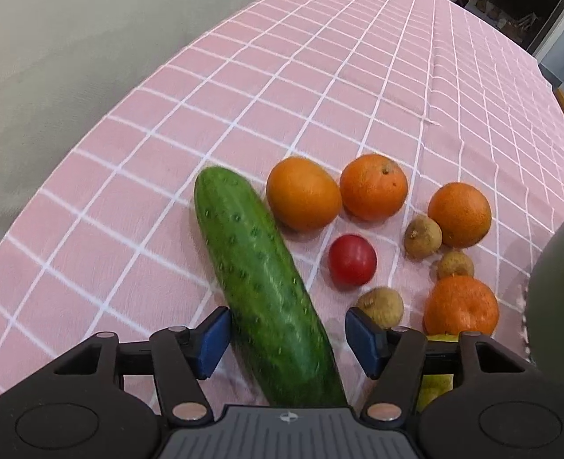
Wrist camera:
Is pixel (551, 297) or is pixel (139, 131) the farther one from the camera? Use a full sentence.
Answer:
Of the pair pixel (551, 297) and pixel (139, 131), the one farther out is pixel (139, 131).
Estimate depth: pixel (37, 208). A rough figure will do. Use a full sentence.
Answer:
The camera is separated from pixel (37, 208) by 17cm.
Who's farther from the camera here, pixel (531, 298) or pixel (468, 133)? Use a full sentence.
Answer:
As for pixel (531, 298) and pixel (468, 133), the farther away is pixel (468, 133).
